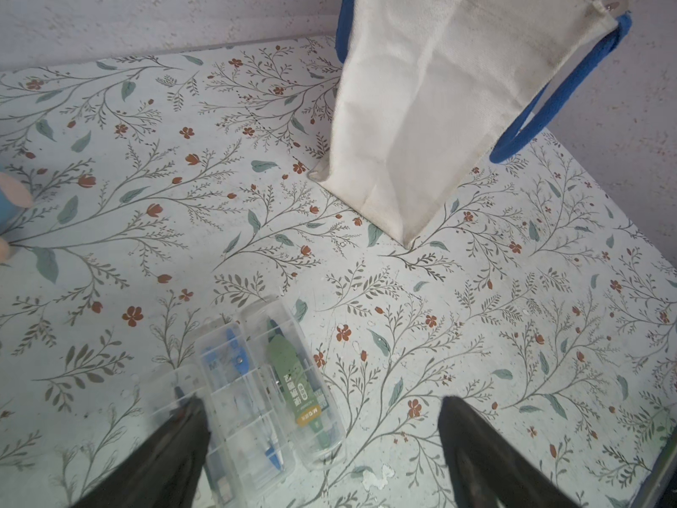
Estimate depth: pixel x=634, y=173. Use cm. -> 50.3 cm.
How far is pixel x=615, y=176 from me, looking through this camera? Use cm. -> 51.7 cm.
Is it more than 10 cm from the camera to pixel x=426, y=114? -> Yes.
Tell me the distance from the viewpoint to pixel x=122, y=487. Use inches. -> 2.3 in.
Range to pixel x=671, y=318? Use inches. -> 16.0 in.
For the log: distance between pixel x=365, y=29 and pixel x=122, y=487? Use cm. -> 25.7 cm.
